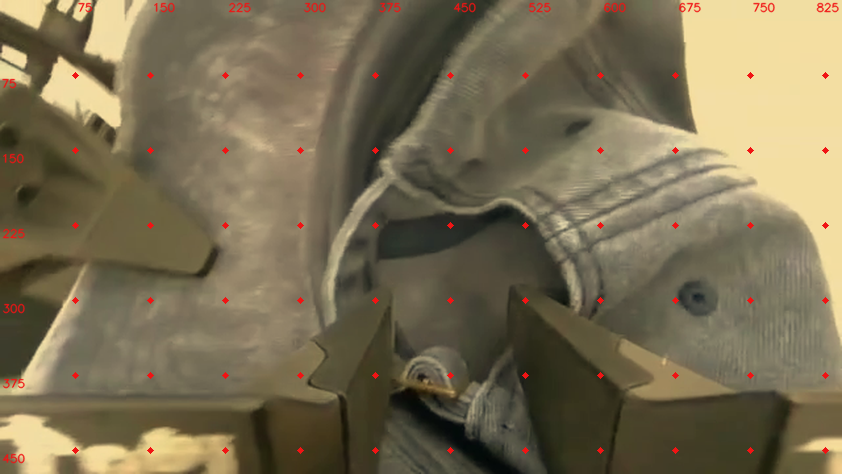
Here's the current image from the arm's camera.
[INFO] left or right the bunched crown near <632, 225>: Right.
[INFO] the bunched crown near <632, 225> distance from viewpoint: 9.8 centimetres.
